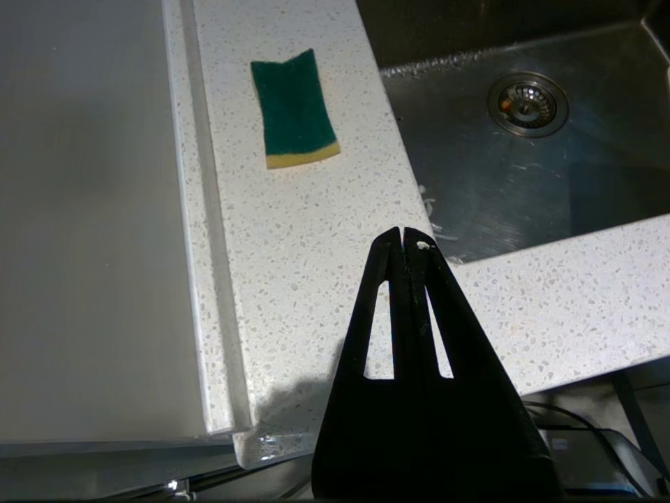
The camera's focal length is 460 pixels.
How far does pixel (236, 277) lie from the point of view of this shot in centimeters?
34.2 cm
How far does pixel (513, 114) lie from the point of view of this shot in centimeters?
63.2 cm
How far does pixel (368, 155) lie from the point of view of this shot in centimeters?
37.3 cm
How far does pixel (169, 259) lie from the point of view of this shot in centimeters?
28.6 cm
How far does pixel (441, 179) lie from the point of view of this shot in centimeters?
58.7 cm
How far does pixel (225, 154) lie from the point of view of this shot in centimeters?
38.3 cm
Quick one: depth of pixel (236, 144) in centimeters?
38.6 cm
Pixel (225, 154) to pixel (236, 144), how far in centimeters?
1.2 cm
